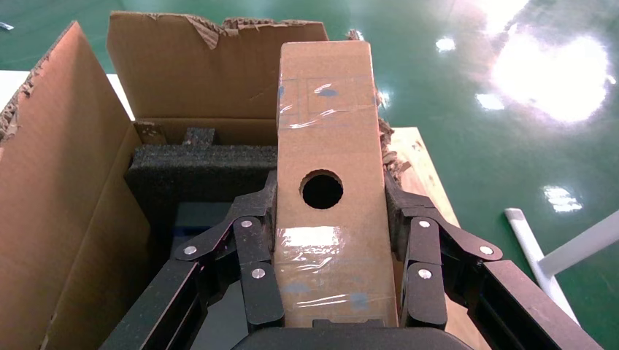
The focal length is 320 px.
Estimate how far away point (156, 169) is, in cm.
39.5
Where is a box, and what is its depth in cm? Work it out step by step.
Pixel: (331, 243)
Opposite edges: (277, 190), (383, 180)
Size in pixels = √((383 - 277)² + (190 - 180)²) = 106 px
Real size ≈ 4.8 cm
Distance from the camera = focal length × real size / size in pixels = 320 × 4.8 / 106 = 14.5 cm
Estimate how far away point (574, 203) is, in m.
1.379
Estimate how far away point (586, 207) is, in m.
1.372
